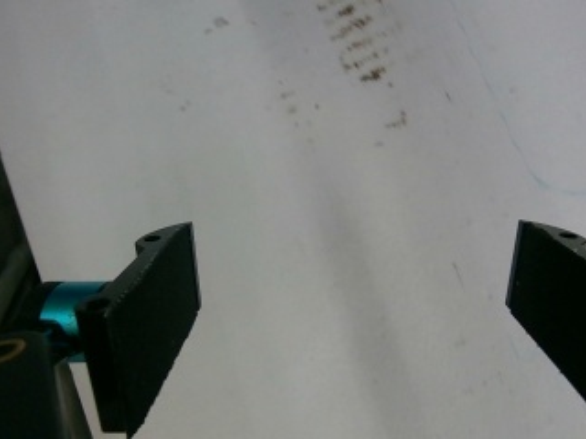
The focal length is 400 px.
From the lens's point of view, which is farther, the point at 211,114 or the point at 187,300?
the point at 211,114

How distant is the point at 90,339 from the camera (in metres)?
0.07

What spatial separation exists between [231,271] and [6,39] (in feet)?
0.71

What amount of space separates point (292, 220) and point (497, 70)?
0.512 ft

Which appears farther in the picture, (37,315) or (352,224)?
(352,224)

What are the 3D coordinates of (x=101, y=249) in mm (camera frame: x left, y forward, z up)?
(118, 252, -19)

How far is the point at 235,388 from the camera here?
0.775 ft

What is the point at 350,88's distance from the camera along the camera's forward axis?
245 millimetres

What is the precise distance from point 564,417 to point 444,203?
0.14m

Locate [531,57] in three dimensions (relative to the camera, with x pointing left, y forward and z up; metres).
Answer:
(-0.147, 0.236, 0.100)

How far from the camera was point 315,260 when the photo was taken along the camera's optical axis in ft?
0.78

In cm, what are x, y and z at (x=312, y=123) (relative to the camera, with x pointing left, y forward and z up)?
(-1.2, 24.6, 5.9)

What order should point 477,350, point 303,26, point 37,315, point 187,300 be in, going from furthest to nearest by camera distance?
point 303,26
point 477,350
point 187,300
point 37,315

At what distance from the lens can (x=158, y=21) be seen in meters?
0.26

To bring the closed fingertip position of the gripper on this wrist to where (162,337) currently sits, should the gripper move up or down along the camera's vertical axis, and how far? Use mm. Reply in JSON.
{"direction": "down", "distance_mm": 18}

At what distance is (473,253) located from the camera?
230 millimetres

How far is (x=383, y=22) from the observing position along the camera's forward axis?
0.25 m

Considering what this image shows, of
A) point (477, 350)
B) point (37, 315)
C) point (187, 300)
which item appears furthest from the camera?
point (477, 350)

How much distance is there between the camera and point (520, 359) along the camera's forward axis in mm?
223

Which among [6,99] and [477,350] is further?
[6,99]

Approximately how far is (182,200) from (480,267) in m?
0.18

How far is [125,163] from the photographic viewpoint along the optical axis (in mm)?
255

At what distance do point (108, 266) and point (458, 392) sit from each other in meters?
0.22

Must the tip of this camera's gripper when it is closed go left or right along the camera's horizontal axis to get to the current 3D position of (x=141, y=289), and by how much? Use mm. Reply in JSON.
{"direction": "left", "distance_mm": 42}

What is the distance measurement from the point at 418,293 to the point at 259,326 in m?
0.10

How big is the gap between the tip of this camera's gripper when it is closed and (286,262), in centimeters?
13.1

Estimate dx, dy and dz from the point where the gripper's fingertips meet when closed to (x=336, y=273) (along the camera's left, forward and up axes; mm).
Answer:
(-12, 125, -26)
